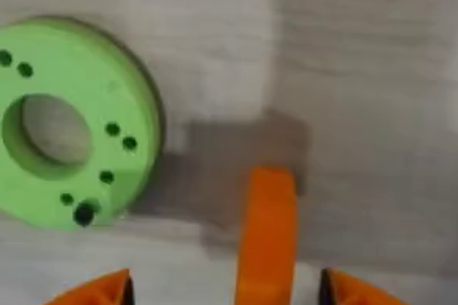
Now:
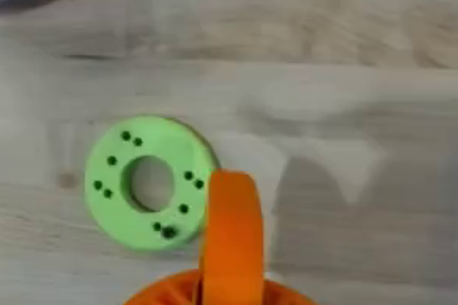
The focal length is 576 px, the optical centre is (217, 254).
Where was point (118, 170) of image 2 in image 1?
out of view
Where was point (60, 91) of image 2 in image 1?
out of view
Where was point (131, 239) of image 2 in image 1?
[29, 213]
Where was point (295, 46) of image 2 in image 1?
out of view
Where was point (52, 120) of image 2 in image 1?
out of view
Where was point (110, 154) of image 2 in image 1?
out of view
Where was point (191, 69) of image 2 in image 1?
out of view
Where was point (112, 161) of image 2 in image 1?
out of view
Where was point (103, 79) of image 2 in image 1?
out of view
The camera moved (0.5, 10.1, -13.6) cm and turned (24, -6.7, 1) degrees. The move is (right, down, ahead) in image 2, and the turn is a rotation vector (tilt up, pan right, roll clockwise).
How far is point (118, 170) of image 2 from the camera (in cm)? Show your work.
In image 1: out of view, so can't triangulate
Depth by eye: about 37.9 cm
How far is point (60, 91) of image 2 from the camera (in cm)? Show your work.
In image 1: out of view, so can't triangulate
Depth by eye: about 40.0 cm
